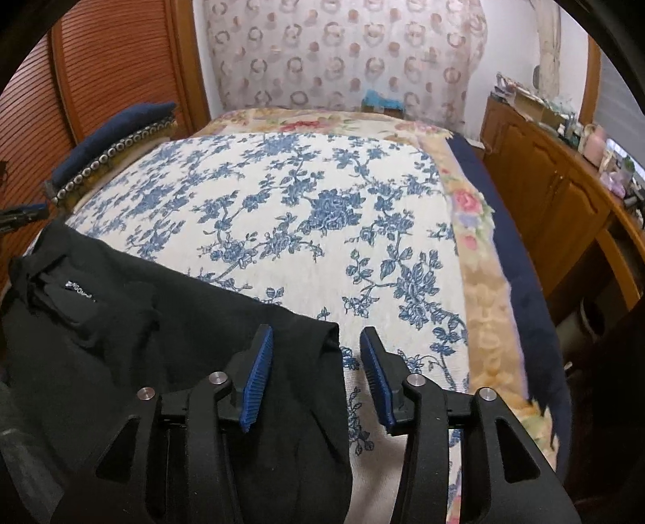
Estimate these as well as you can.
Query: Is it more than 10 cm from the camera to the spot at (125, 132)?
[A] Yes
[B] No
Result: A
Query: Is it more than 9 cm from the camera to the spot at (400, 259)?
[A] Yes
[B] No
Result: A
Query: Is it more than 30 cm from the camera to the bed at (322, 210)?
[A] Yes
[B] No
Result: B
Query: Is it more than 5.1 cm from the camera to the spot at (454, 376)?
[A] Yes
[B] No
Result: A
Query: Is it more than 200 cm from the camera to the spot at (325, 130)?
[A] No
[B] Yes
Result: A
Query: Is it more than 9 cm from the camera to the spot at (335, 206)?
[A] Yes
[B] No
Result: A
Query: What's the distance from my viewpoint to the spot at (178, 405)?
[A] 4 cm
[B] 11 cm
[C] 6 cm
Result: C
